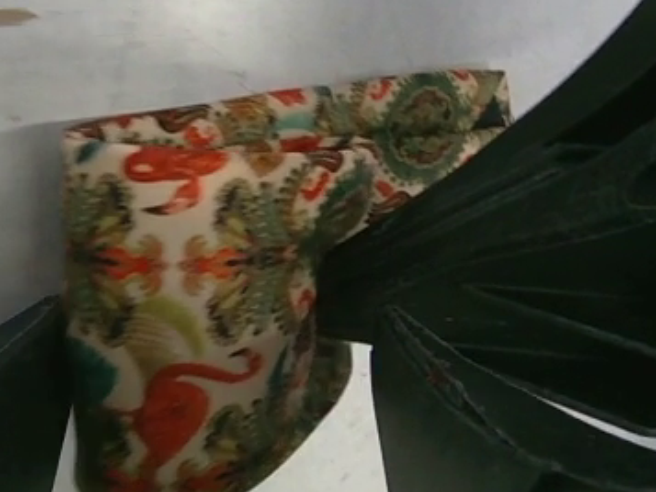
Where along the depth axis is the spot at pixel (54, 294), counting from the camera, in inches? 5.7
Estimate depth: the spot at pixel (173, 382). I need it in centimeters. 12.0
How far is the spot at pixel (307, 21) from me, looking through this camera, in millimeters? 186
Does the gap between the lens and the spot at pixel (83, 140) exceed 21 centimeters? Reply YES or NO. NO.
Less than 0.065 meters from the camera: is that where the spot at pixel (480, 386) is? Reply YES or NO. NO.
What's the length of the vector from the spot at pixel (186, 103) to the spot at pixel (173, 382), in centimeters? 7.0
